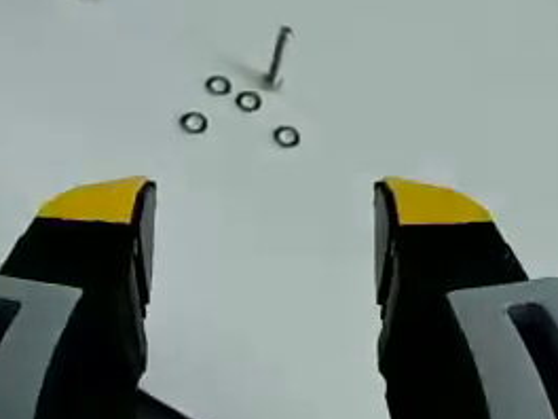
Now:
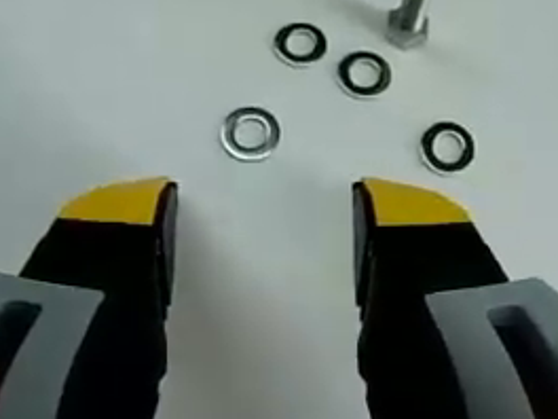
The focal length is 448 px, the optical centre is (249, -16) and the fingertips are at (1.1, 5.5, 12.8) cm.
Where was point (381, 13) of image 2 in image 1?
[259, 74]
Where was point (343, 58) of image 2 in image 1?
[238, 94]
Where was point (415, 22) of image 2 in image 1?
[274, 80]
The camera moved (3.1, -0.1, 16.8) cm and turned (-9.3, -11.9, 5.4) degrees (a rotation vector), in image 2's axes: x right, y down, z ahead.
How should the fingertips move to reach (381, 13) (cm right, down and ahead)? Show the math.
Same point in image 1: (259, 74)
Lens distortion: too large to triangulate
Depth by eye ≈ 16.6 cm
Right of the camera = (x − centre x) × depth / focal length = (381 − 249) × 16.6 / 448 = 4.9 cm
Down from the camera = (y − centre y) × depth / focal length = (13 − (-16)) × 16.6 / 448 = 1.1 cm
From the fingertips = (right, down, depth) − fingertips = (4.9, 1.1, 16.6) − (1.1, 5.5, 12.8) = (3.8, -4.4, 3.8) cm
Is that point where the fingertips would close? no
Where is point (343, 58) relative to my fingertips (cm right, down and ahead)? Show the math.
Same point in image 1: (238, 94)
Lens distortion: small
With the camera's turn undone = (238, 94) rotated by (9.3, 11.9, -5.4) degrees = (338, 17)
Parallax in y = 17 − 58 = -41 px
Pixels from centre = 17 − (-16) = 33 px
Depth = (focal length × move down − pixels from centre × move ahead) / parallax = (448 × (-0.1) − 33 × 16.8) / (-41) = (-44.8 − 554.4) / (-41) = -599.2 / (-41) = 14.6 cm
Right of the camera = (x − centre x) × depth / focal length = (343 − 249) × 14.6 / 448 = 3.1 cm
Down from the camera = (y − centre y) × depth / focal length = (58 − (-16)) × 14.6 / 448 = 2.4 cm
From the fingertips = (right, down, depth) − fingertips = (3.1, 2.4, 14.6) − (1.1, 5.5, 12.8) = (2.0, -3.1, 1.8) cm
Is that point where the fingertips would close? no
